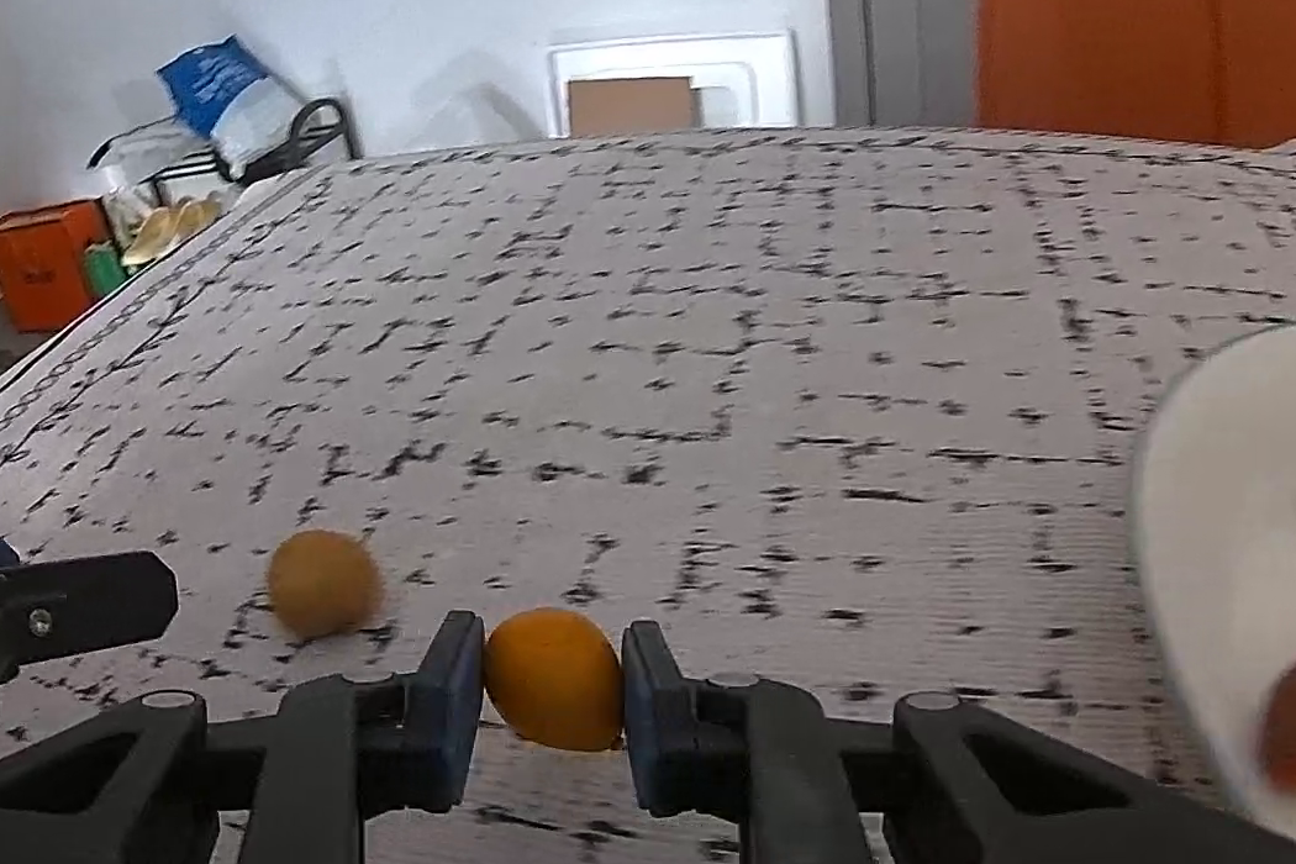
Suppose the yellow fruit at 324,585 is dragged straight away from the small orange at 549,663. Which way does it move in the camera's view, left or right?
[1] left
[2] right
1

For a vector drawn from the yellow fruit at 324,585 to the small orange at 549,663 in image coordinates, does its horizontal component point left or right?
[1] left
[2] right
2

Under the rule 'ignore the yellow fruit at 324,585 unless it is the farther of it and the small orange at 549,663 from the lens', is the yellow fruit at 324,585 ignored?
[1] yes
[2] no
2

